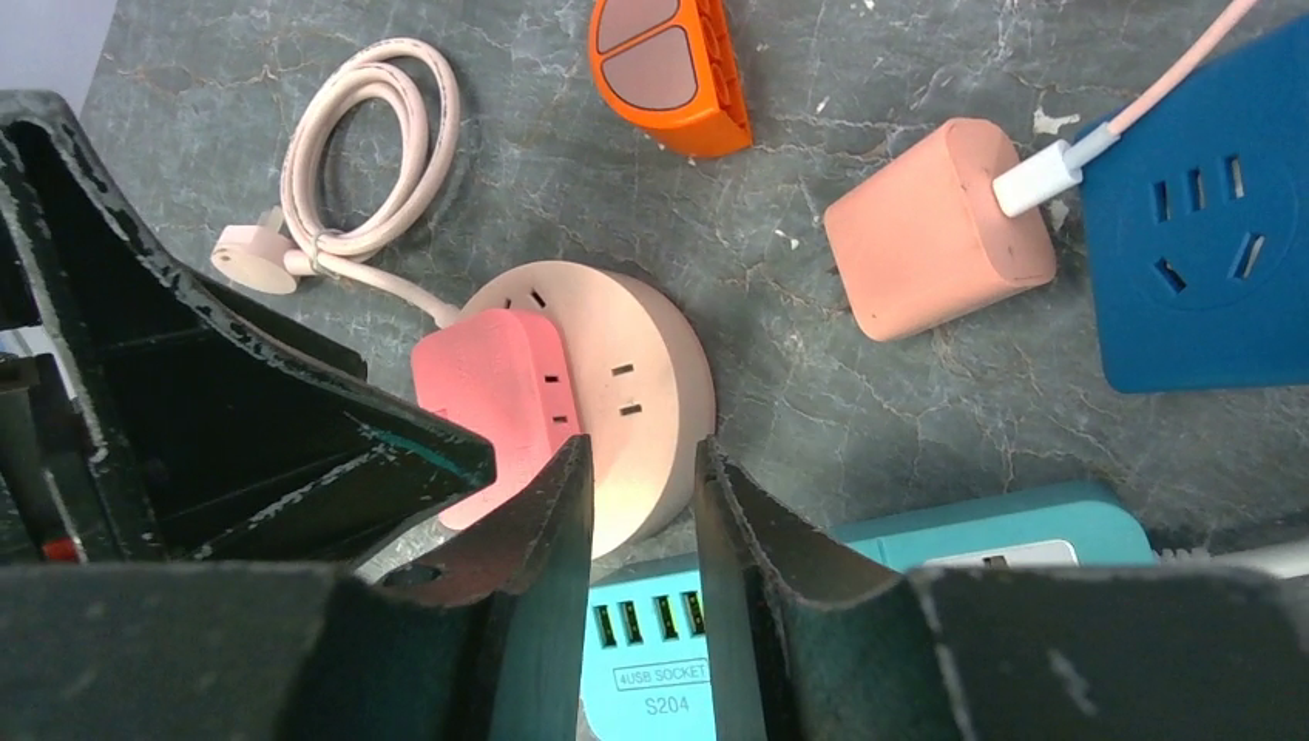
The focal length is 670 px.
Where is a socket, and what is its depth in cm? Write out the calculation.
Location: (1192, 189)
Edges: (1195, 73), (1195, 388)
Apparent size = 388 - 73 = 315 px
True size ≈ 5.7 cm
Distance = focal length × true size / apparent size = 670 × 5.7 / 315 = 12.1 cm
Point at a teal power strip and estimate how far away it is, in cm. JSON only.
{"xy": [1061, 524], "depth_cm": 15.1}
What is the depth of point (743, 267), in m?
0.219
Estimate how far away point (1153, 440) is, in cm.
16.8
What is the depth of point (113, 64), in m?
0.409
